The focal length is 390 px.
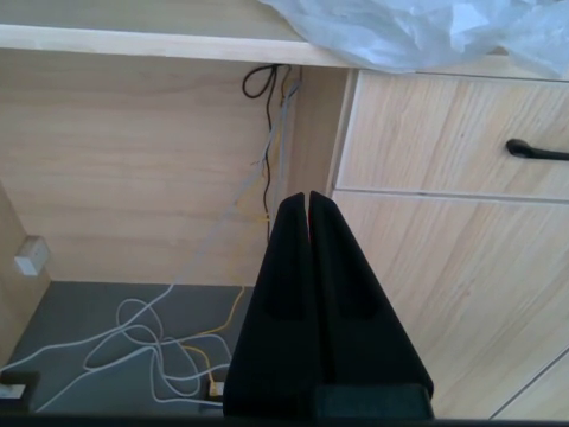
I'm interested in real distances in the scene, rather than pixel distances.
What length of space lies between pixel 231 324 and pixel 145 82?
692mm

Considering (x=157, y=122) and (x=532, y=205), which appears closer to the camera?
(x=532, y=205)

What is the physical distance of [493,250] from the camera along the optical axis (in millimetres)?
490

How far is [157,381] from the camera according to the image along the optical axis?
1026mm

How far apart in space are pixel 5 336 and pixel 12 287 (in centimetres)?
12.6

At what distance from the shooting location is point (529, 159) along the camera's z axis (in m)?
0.403

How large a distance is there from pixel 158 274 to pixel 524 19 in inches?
44.81

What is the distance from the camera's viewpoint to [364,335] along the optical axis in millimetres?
73

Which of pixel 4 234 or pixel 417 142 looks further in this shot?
pixel 4 234

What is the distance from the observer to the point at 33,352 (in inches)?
41.47

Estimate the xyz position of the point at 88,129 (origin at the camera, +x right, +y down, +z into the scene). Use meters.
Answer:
(-0.438, -0.186, 0.887)

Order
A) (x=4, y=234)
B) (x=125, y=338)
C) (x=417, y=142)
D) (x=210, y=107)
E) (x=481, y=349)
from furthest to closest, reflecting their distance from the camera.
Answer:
(x=125, y=338) → (x=4, y=234) → (x=210, y=107) → (x=481, y=349) → (x=417, y=142)

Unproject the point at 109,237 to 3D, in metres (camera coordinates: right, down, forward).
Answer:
(-0.485, 0.068, 1.100)

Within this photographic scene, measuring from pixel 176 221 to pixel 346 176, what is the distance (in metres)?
0.755

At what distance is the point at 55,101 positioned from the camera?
84.1 centimetres

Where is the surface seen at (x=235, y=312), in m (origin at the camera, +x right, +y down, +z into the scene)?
(-0.145, 0.295, 1.180)

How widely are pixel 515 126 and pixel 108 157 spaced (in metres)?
0.841

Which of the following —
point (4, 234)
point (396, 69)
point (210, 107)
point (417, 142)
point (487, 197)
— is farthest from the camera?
point (4, 234)

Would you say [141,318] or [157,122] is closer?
[157,122]

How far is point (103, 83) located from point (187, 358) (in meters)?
0.715

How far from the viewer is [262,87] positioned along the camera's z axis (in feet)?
2.742

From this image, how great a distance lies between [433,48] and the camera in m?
0.265

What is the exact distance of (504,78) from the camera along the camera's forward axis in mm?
346
